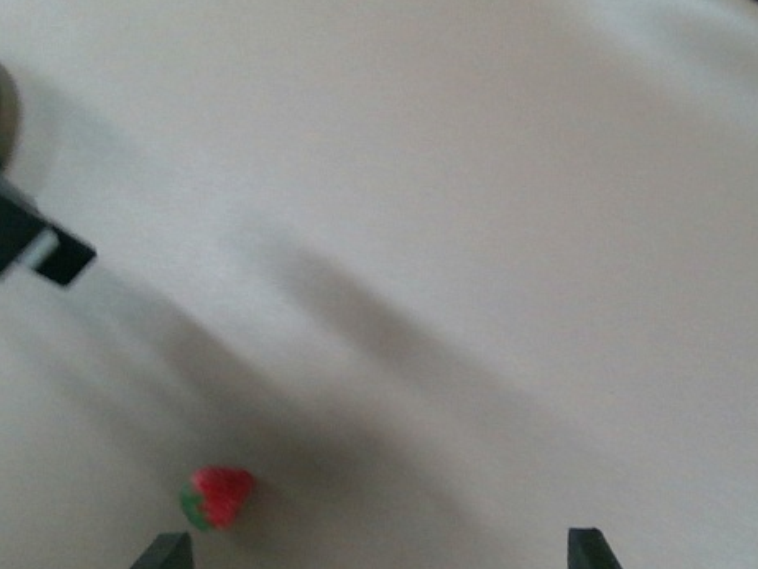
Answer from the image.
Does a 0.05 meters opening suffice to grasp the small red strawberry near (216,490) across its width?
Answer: yes
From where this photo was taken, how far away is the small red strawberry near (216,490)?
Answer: It's about 31.7 centimeters away.
